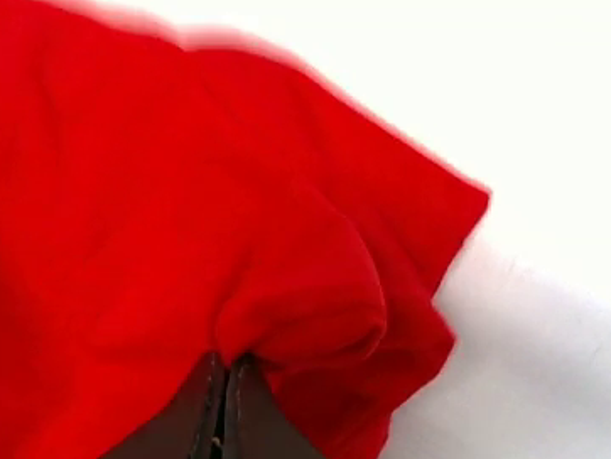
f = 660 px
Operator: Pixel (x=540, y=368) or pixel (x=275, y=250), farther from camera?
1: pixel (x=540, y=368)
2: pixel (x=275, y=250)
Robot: 1
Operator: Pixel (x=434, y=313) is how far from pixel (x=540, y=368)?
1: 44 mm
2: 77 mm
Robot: 1
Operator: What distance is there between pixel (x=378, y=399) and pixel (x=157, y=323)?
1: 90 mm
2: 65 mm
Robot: 2
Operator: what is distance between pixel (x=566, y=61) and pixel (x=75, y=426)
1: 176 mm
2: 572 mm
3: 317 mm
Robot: 1
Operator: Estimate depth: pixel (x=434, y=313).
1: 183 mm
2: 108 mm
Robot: 1
